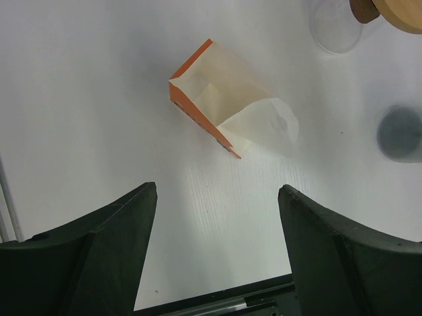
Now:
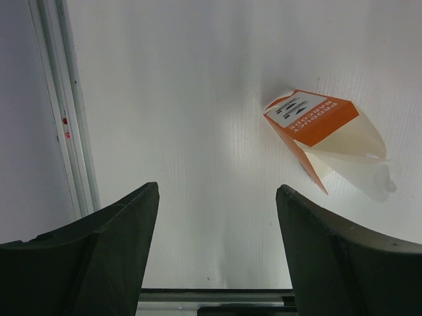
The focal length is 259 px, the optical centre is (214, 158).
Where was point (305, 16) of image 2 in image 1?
[186, 13]
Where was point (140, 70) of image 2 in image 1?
[45, 78]
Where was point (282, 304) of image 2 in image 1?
[245, 305]
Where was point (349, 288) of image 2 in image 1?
on the gripper
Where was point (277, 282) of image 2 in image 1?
[232, 279]
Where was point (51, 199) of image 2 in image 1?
out of view
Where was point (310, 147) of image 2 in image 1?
[179, 78]
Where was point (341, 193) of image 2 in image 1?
[266, 166]
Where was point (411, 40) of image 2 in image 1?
[278, 21]
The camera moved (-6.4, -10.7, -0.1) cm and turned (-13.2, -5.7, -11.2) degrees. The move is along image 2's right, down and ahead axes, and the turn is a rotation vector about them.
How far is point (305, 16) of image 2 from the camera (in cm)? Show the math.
Match in image 1: (186, 13)
Lens distortion: small
Without the rotation = (186, 13) rotated by (13.2, 5.7, 11.2) degrees = (250, -79)
Shift in y = -79 - 16 = -95 px
Pixels from centre = -79 - 158 = -237 px
Depth = (focal length * move down - pixels from centre * move ahead) / shift = (259 * (-10.7) - (-237) * (-0.1)) / (-95) = (-2771.3 - 23.7) / (-95) = -2795 / (-95) = 29.4 cm
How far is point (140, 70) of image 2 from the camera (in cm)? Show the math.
Match in image 1: (45, 78)
Lens distortion: small
Without the rotation = (45, 78) rotated by (13.2, 5.7, 11.2) degrees = (88, -19)
Shift in y = -19 - 70 = -89 px
Pixels from centre = -19 - 158 = -177 px
Depth = (focal length * move down - pixels from centre * move ahead) / shift = (259 * (-10.7) - (-177) * (-0.1)) / (-89) = (-2771.3 - 17.7) / (-89) = -2789 / (-89) = 31.3 cm
